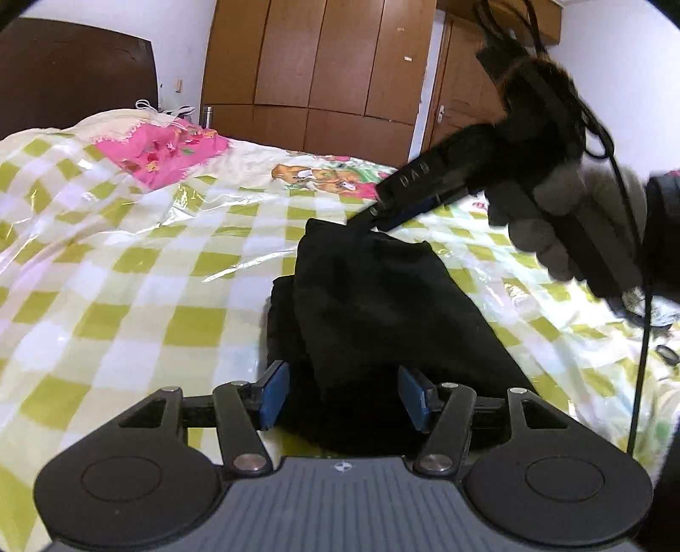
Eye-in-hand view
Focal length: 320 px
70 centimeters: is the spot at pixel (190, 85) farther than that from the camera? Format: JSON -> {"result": true}
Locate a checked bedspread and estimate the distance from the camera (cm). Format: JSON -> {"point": [140, 297], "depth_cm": 29.3}
